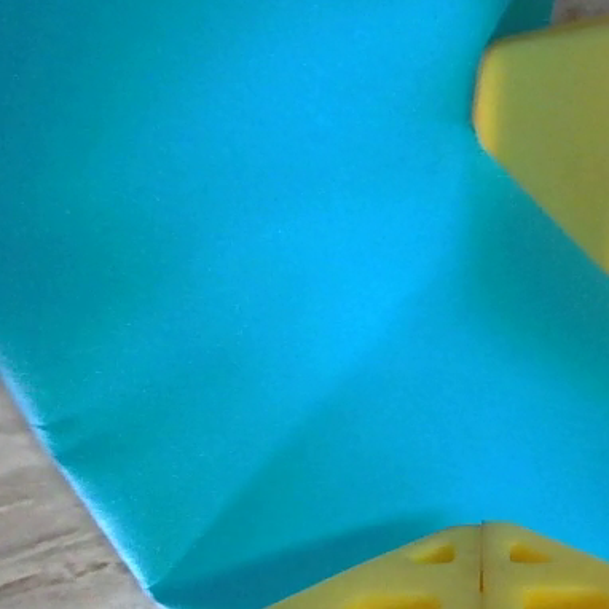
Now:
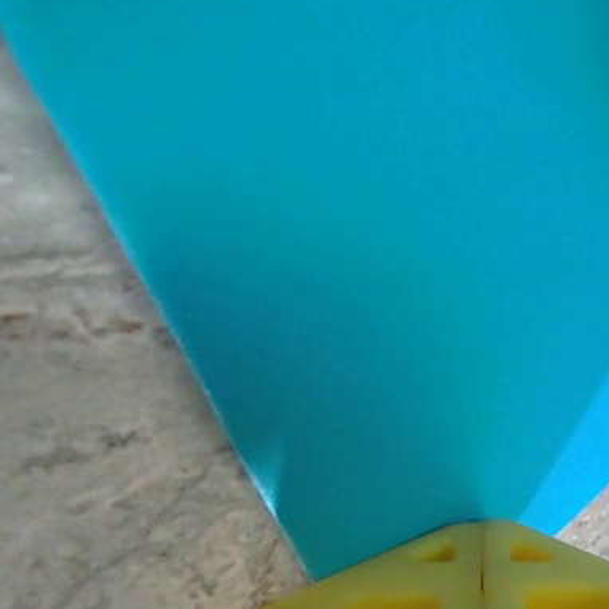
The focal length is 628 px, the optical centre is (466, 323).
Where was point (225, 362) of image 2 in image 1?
[163, 574]
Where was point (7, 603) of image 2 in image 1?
out of view
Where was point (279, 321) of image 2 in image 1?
[202, 541]
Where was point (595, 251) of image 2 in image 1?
[440, 439]
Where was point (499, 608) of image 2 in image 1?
on the gripper
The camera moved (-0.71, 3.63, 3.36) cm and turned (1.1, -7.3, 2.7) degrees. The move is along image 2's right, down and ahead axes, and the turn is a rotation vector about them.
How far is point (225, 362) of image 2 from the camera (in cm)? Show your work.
Same point in image 1: (163, 574)
Lens distortion: small
Without the rotation = (163, 574) rotated by (-1.1, 7.3, -2.7) degrees = (266, 587)
Disparity in y = 587 - 362 = 225 px
Pixels from centre = 587 - 323 = 264 px
Depth = (focal length · move down - pixels from centre · move ahead) / disparity = (628 · 3.63 - 264 · 3.36) / 225 = (2279.64 - 887.04) / 225 = 1392.6 / 225 = 6.2 cm
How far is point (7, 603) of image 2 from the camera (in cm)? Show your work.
Same point in image 1: out of view, so can't triangulate
Depth ≈ 5.5 cm
